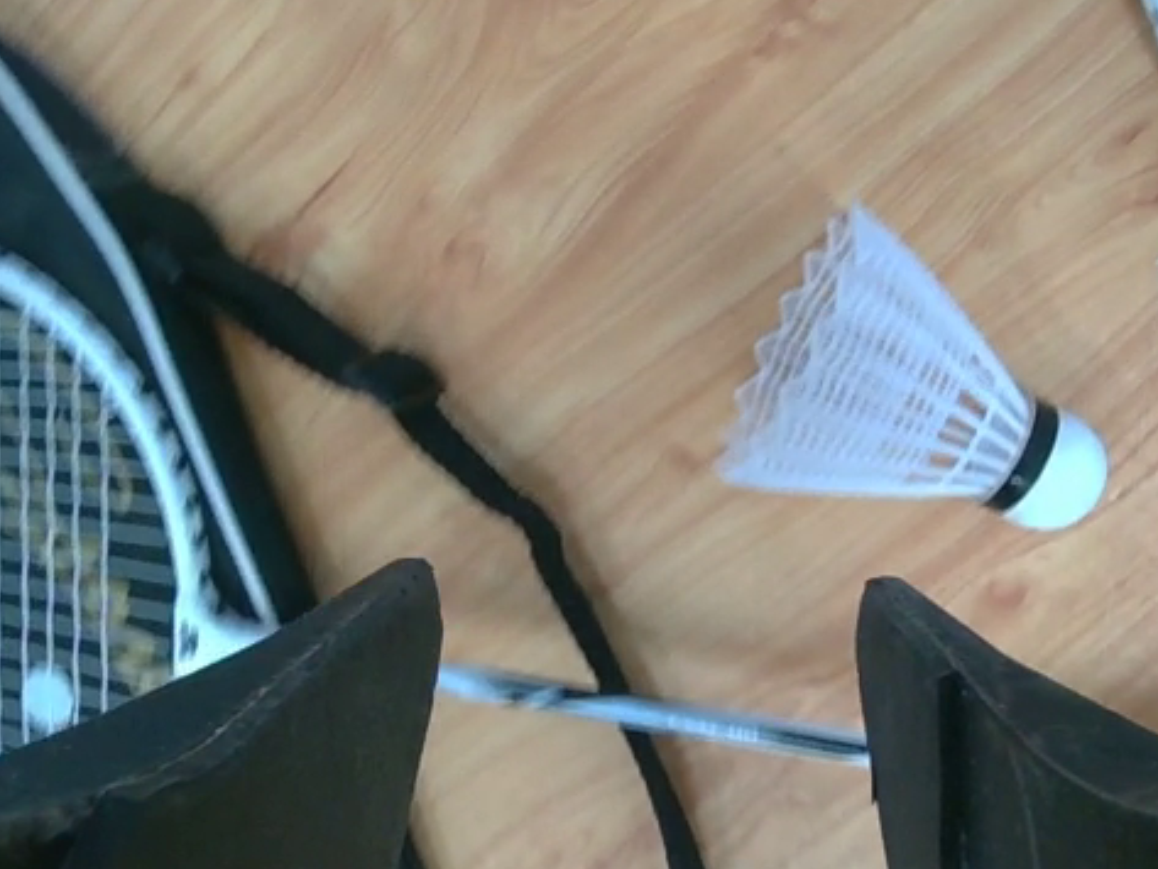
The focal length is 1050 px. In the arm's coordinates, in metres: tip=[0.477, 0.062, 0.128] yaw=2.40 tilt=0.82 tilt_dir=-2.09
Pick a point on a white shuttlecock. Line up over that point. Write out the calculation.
White shuttlecock: pixel (887, 412)
Going straight down, the gripper lands at: (769, 496)
Error right in the image: about 0.031 m
Error up in the image: about 0.023 m
Image right, in the arm's axes = (cos(yaw), sin(yaw)) = (cos(2.40), sin(2.40)) = (-0.737, 0.675)
Image up, in the arm's axes = (-sin(yaw), cos(yaw)) = (-0.675, -0.737)
Move = error right * image right + error up * image up = 0.031 * (-0.737, 0.675) + 0.023 * (-0.675, -0.737) = (-0.038, 0.004) m
New position = tip + move = (0.477, 0.062) + (-0.038, 0.004) = (0.439, 0.066) m
Length of the move = sqrt((-0.038)^2 + 0.004^2) = 0.038 m
Lined up already (within 0.02 m)? 0.038 >= 0.02, so no
